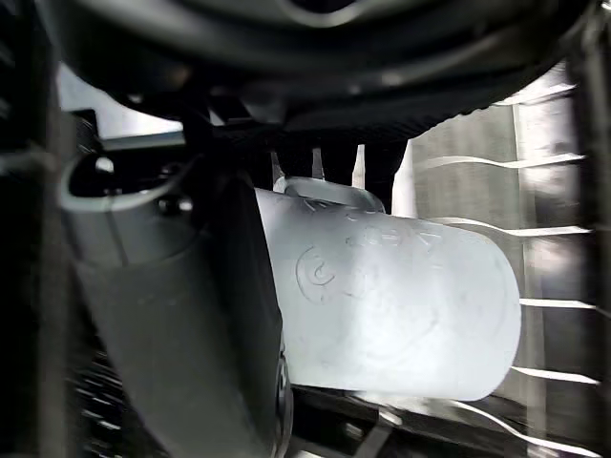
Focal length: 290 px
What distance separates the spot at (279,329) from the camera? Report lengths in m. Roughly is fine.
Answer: Maybe 0.07 meters.
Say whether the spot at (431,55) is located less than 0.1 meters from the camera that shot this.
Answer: Yes
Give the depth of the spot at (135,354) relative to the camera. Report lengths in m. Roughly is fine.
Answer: The depth is 0.05 meters.
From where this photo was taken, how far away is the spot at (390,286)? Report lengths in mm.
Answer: Roughly 85 millimeters from the viewpoint.
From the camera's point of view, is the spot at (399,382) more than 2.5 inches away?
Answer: Yes
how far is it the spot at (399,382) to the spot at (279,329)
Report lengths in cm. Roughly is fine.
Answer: The distance is about 4 centimeters.
